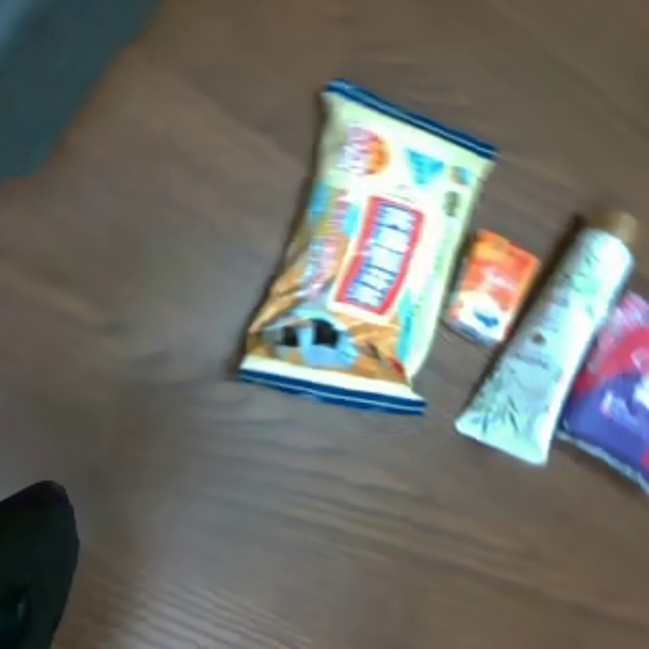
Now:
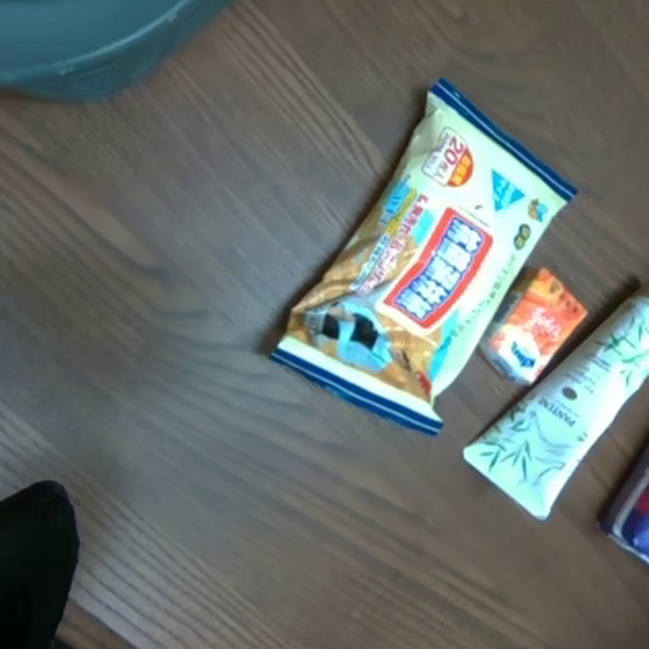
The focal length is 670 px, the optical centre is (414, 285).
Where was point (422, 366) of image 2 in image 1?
[390, 352]
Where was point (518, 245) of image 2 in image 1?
[451, 213]
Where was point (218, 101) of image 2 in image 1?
[128, 154]
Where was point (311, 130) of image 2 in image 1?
[224, 158]
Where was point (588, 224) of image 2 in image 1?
[518, 175]
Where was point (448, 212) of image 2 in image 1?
[373, 199]
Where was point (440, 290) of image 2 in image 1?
[386, 275]
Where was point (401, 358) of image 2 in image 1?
[367, 349]
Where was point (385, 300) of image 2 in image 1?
[335, 298]
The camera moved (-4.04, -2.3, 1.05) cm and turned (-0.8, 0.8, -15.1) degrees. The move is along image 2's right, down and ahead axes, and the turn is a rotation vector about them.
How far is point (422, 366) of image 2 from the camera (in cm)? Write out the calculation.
In image 1: (390, 352)
Lens distortion: small
With the camera's turn undone = (390, 352) rotated by (0.8, -0.8, 15.1) degrees = (365, 333)
Shift in x = 365 - 422 = -57 px
Pixels from centre = 365 - 414 = -49 px
Depth = (focal length * move right - pixels from centre * move ahead) / shift = (670 * (-4.04) - (-49) * 1.05) / (-57) = (-2706.8 - (-51.45)) / (-57) = -2655.35 / (-57) = 46.6 cm
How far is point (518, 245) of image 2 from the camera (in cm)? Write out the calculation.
In image 1: (451, 213)
Lens distortion: small
With the camera's turn undone = (451, 213) rotated by (0.8, -0.8, 15.1) degrees = (460, 215)
Shift in x = 460 - 518 = -58 px
Pixels from centre = 460 - 414 = 46 px
Depth = (focal length * move right - pixels from centre * move ahead) / shift = (670 * (-4.04) - 46 * 1.05) / (-58) = (-2706.8 - 48.3) / (-58) = -2755.1 / (-58) = 47.5 cm
